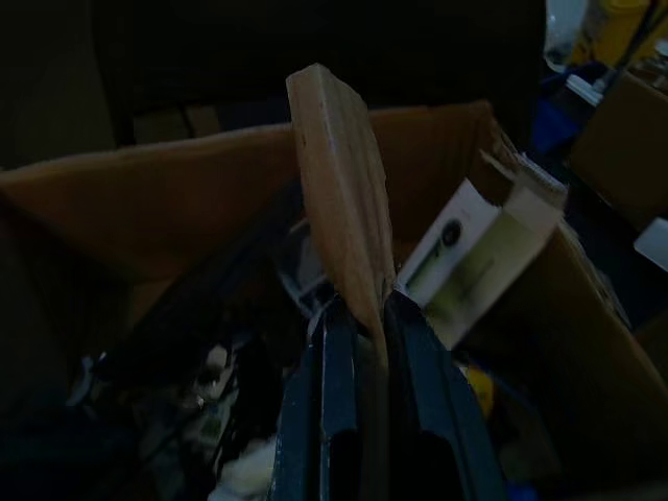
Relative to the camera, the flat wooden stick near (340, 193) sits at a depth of 10.1 cm.
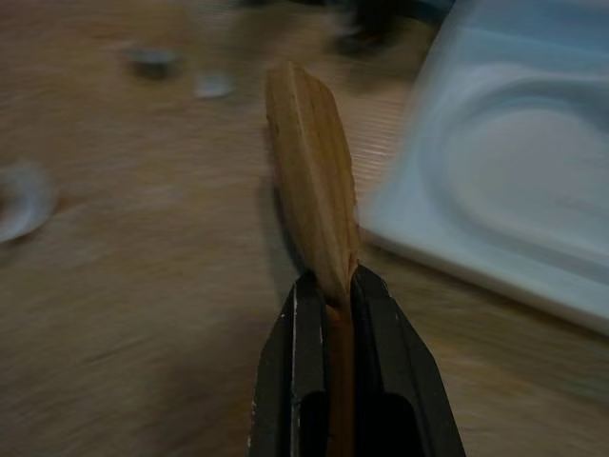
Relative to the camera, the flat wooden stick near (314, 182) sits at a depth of 10.8 cm.
